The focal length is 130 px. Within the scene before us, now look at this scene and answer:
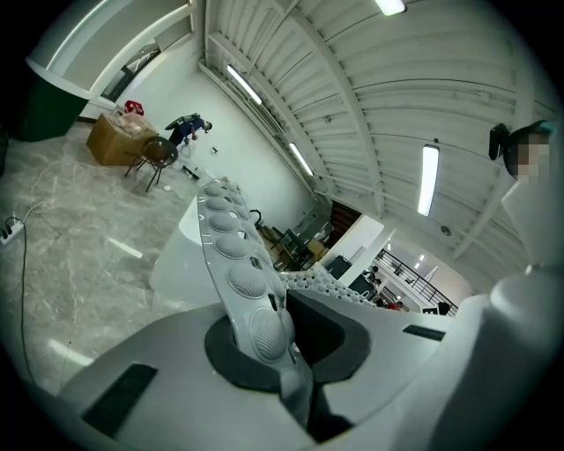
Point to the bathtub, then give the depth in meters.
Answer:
[181, 256], 0.682 meters

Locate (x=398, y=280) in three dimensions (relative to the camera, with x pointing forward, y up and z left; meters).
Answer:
(5.813, -3.186, -6.609)

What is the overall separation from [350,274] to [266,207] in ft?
12.338

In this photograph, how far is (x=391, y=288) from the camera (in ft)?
19.744

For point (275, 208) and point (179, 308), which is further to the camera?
point (275, 208)

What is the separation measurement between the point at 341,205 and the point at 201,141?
5105mm

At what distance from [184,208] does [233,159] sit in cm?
268.8

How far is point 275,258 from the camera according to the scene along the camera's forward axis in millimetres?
3691

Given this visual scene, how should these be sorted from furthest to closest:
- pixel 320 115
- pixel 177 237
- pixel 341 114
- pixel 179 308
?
1. pixel 320 115
2. pixel 341 114
3. pixel 179 308
4. pixel 177 237

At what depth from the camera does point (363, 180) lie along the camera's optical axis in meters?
2.758

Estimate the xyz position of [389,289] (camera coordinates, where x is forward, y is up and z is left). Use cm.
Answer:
(606.2, -378.1, -626.0)

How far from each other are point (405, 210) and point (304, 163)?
284.2cm

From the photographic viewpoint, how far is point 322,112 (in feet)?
6.472

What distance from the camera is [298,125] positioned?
2.756 metres

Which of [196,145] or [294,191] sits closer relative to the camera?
[196,145]

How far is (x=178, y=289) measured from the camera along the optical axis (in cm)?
76.3

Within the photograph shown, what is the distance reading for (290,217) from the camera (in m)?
5.988

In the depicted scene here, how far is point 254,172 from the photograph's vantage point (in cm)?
438.2

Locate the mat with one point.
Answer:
(237,263)
